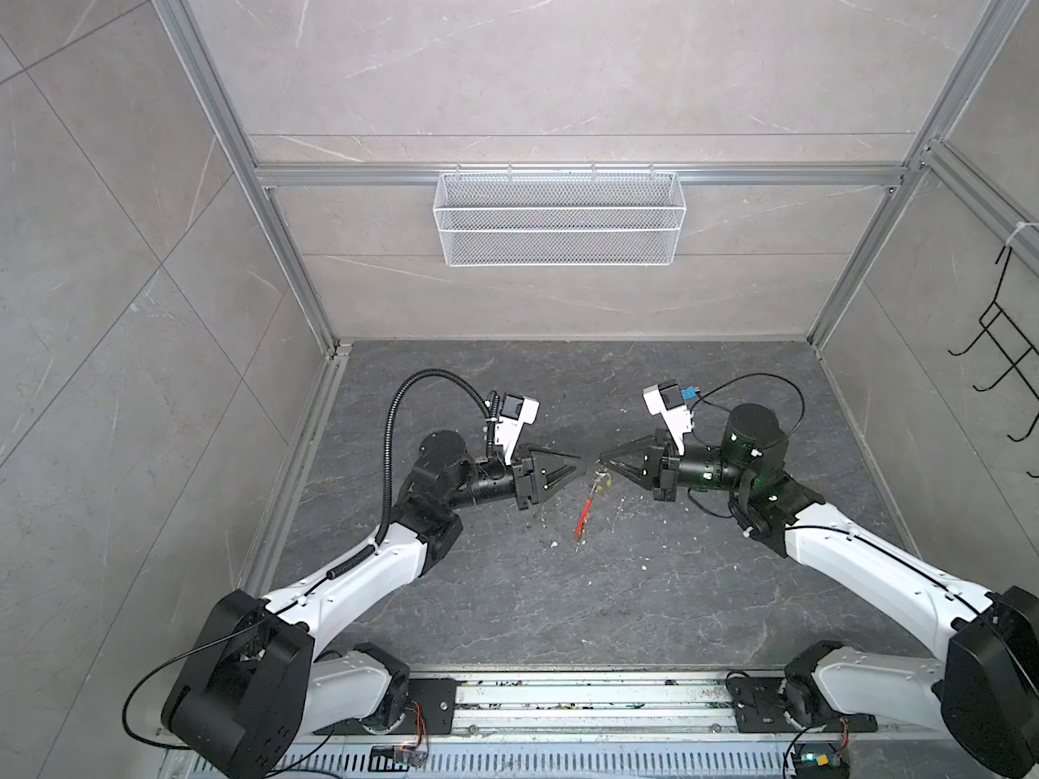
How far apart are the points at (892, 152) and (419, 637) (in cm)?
116.6
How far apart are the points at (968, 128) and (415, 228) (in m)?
0.976
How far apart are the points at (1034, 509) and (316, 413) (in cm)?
127.2
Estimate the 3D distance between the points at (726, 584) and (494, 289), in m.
0.755
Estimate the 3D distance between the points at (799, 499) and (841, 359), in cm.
73.9
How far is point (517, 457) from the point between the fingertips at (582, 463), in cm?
10.0
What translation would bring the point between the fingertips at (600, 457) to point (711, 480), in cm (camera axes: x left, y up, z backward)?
-14.3, -2.5, 3.0
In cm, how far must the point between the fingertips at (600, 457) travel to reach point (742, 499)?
18.8
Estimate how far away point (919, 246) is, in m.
0.940
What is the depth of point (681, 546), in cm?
90.7
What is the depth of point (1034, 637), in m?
0.420
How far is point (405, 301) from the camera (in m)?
1.173
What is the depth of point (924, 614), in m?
0.455
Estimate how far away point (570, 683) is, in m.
0.786
